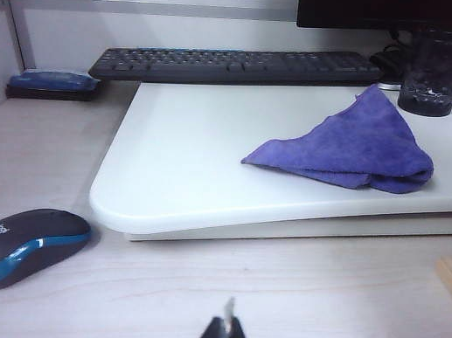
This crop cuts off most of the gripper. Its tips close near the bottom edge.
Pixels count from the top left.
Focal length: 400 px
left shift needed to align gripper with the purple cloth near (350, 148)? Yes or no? No
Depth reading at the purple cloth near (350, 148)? 369 mm
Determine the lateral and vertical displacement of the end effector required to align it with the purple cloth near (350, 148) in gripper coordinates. 85 mm to the right and 81 mm down
